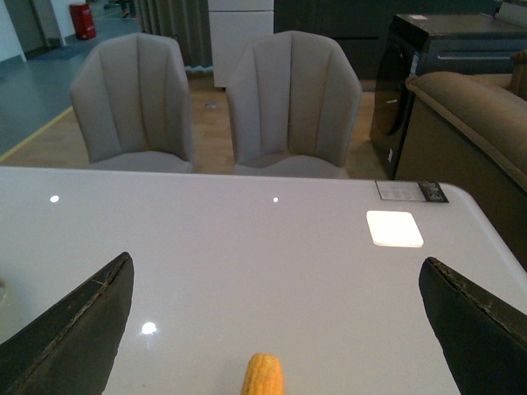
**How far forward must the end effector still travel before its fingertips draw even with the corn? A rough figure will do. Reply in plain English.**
That'd be 0.13 meters.

